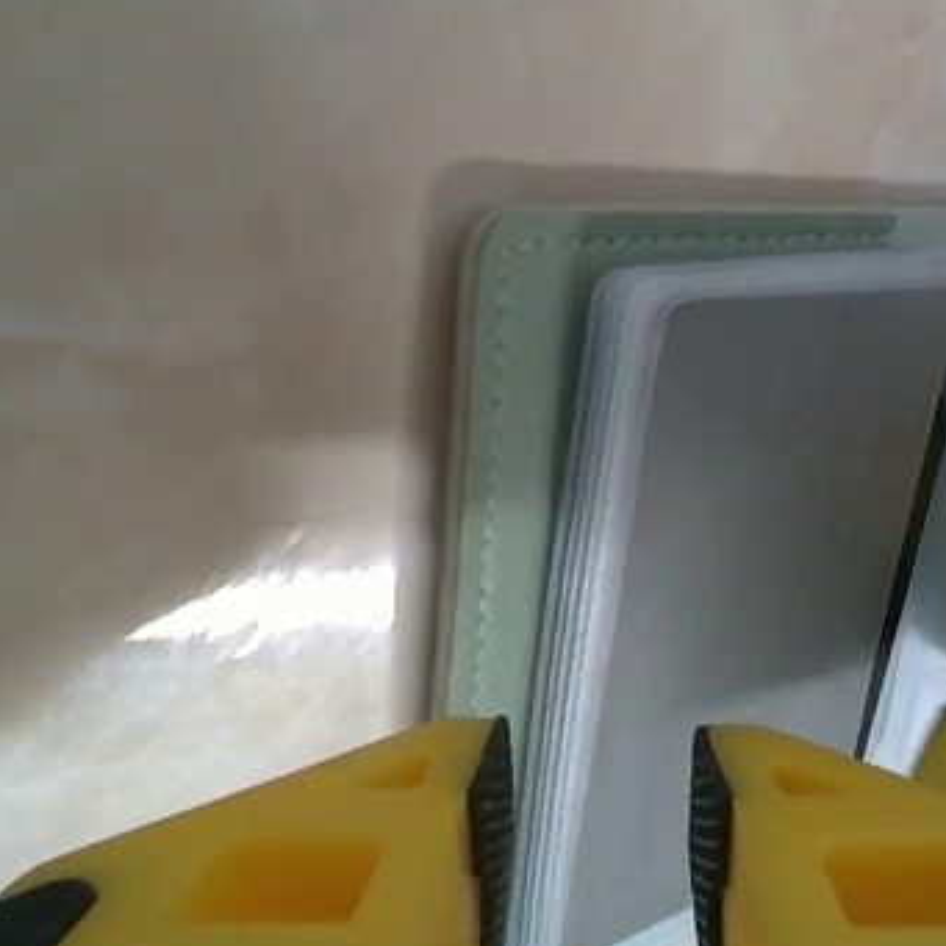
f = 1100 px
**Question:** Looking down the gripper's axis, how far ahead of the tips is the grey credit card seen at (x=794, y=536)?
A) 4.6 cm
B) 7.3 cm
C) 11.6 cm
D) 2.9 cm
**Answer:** A) 4.6 cm

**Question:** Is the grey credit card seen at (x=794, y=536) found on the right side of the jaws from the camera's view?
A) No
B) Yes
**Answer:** B) Yes

